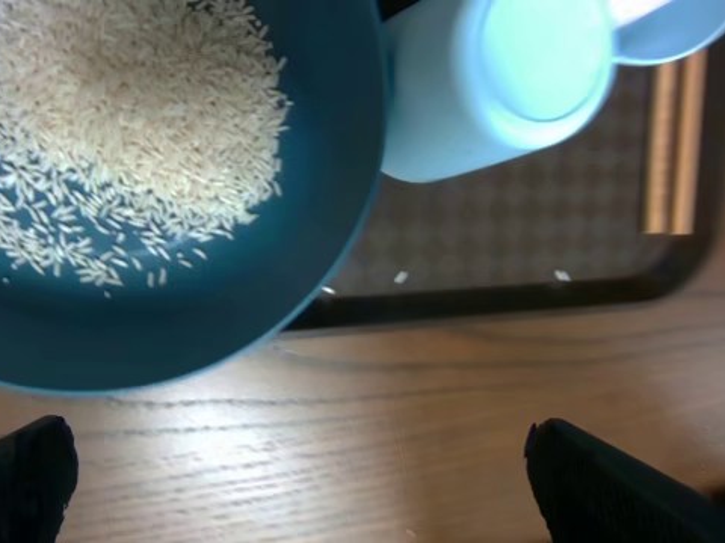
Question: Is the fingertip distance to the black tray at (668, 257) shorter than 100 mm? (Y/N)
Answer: N.

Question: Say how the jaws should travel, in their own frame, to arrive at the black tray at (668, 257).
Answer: Right 207 mm, then down 40 mm, then forward 179 mm.

